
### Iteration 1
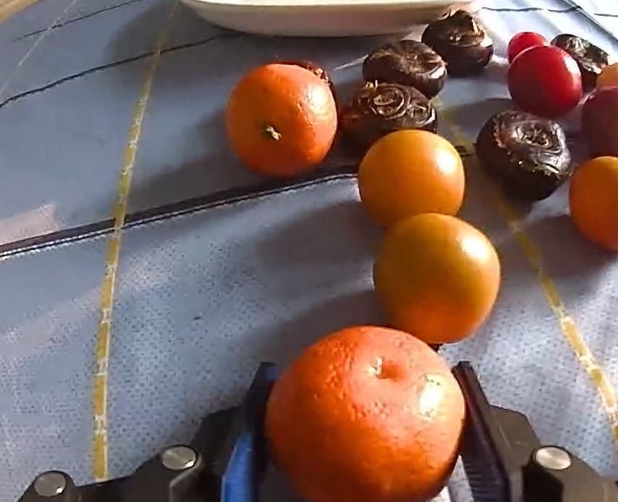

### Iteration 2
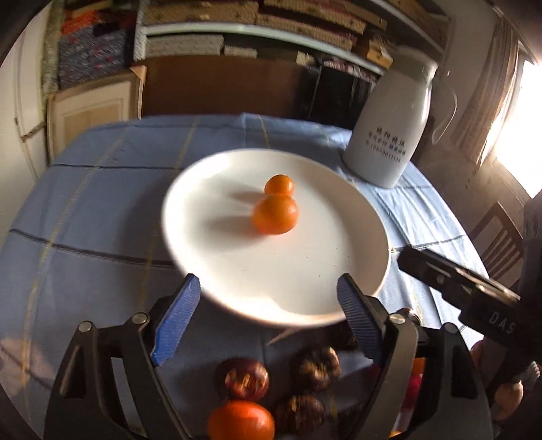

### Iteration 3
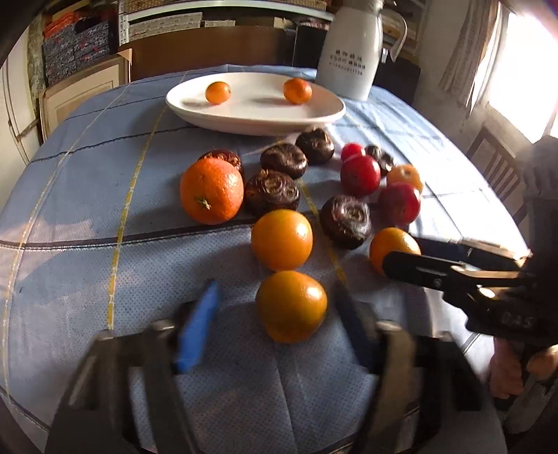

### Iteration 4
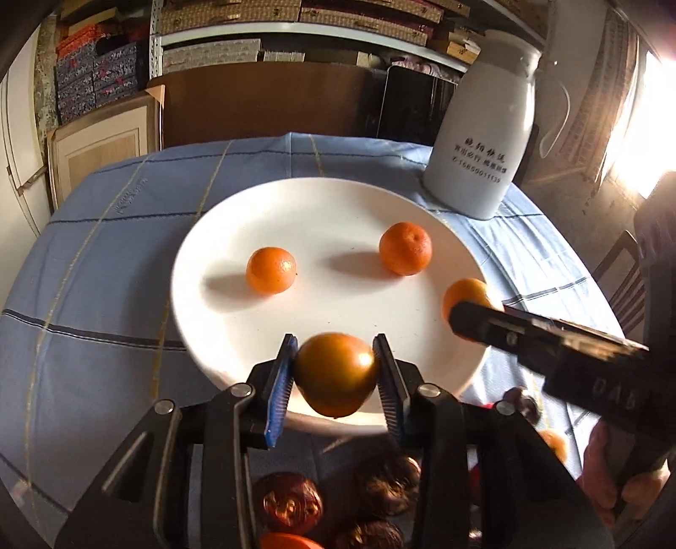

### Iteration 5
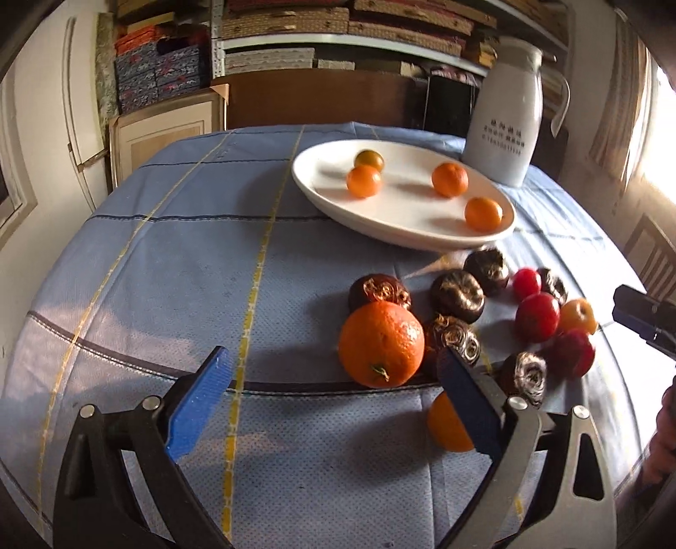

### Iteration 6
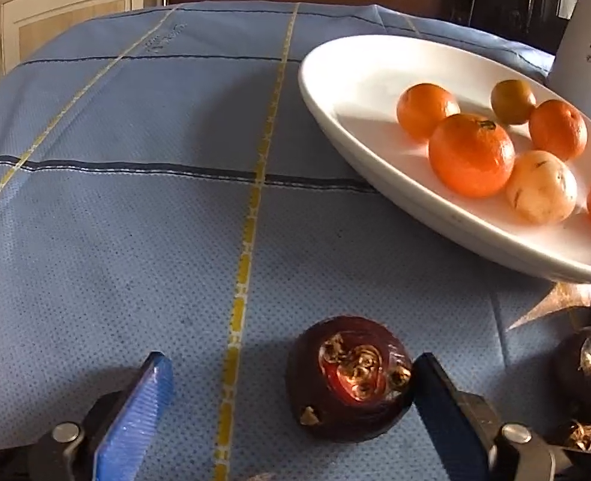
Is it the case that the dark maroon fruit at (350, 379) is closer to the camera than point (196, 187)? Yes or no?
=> yes
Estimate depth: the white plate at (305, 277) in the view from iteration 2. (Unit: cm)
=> 20.2
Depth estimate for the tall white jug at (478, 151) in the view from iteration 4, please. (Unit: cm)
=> 28.6
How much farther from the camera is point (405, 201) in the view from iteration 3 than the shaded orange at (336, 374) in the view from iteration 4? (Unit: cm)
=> 6.4
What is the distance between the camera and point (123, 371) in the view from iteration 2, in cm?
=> 10.7
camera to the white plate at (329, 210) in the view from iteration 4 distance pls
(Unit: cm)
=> 27.7
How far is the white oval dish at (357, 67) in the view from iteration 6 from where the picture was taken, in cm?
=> 24.4
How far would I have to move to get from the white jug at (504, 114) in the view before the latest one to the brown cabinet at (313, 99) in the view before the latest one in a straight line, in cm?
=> 87.4
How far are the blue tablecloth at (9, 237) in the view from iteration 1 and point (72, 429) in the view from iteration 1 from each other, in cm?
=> 11.5
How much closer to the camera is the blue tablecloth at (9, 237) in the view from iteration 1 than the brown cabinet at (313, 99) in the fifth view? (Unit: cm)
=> 73.7
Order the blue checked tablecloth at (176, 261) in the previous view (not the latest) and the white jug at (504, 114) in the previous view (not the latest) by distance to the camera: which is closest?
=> blue checked tablecloth
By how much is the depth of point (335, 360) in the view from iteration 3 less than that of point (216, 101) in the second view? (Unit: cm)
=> 78.7
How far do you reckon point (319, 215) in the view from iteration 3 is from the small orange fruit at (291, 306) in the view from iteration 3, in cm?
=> 8.6
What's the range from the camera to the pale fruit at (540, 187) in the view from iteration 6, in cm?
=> 15.4
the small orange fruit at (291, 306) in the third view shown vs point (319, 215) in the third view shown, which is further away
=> point (319, 215) in the third view shown
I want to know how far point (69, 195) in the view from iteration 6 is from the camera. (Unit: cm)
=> 17.0
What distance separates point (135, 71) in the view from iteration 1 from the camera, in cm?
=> 27.5
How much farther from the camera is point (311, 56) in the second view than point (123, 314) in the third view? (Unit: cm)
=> 77.4
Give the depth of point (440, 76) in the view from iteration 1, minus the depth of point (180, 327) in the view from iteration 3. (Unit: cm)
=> 12.6
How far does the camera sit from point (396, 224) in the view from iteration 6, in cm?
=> 17.2
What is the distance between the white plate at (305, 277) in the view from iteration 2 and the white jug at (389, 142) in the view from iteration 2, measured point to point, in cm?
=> 30.2
